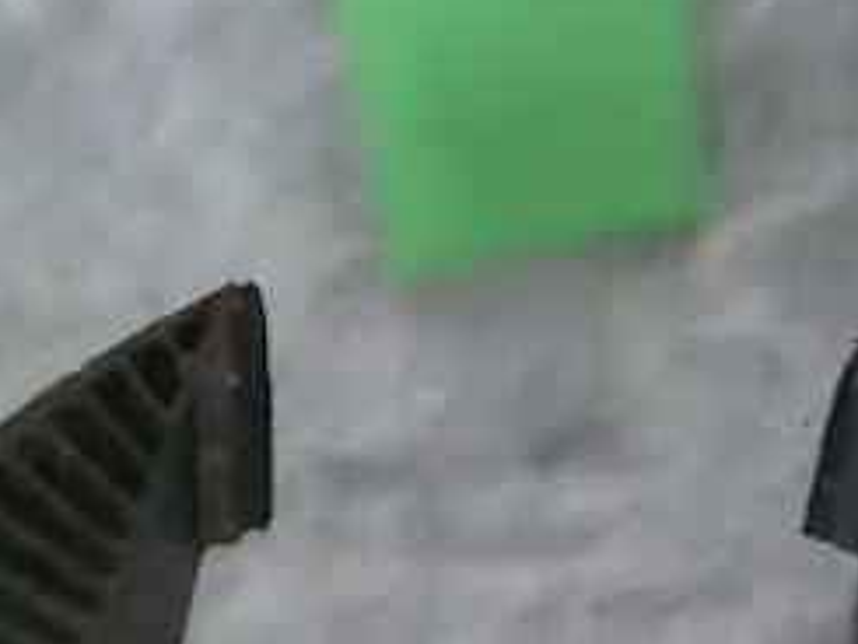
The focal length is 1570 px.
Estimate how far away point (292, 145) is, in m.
0.173
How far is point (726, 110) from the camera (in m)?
0.179
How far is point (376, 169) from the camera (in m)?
0.165
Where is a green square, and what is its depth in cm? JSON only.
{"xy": [527, 75], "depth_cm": 16.5}
